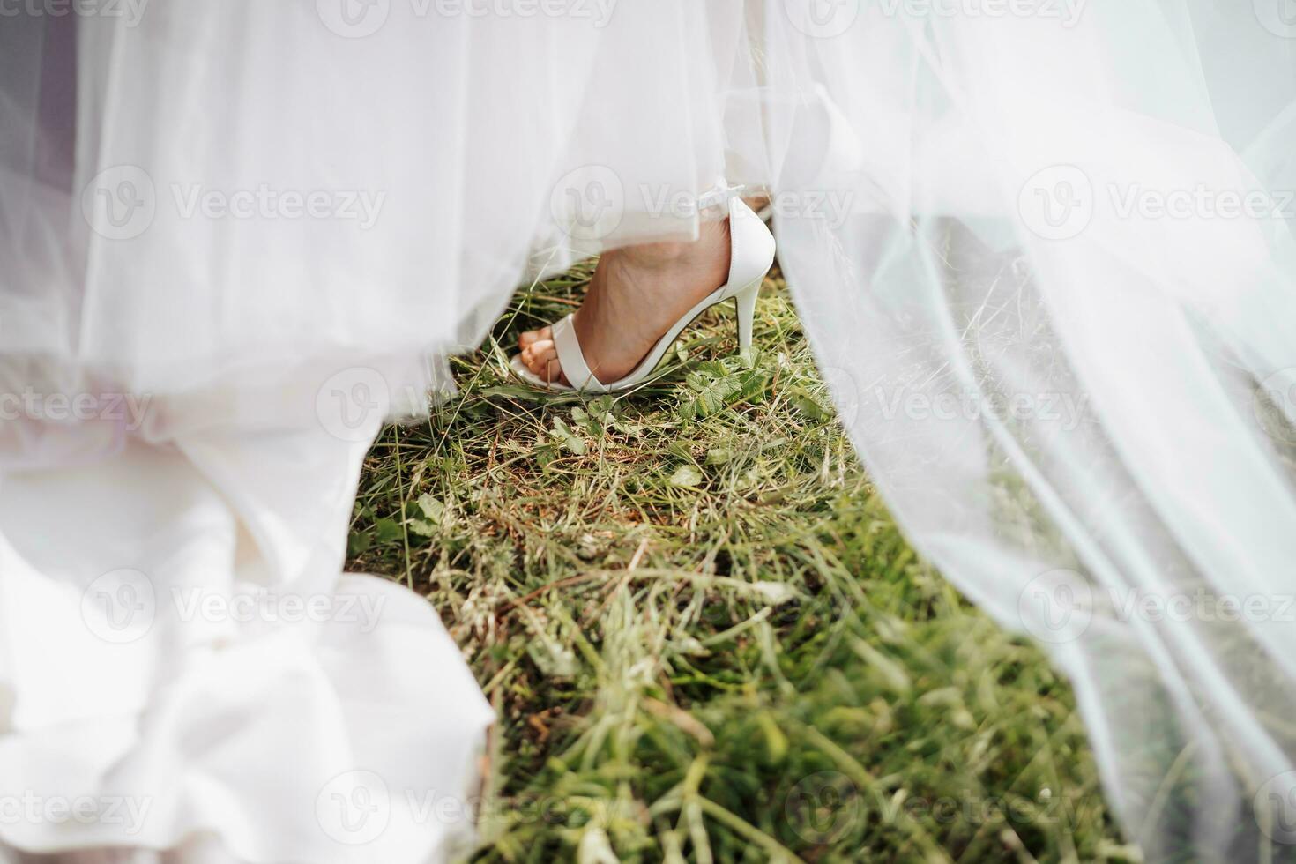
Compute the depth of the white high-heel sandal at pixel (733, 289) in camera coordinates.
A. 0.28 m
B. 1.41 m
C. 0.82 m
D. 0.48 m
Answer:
C
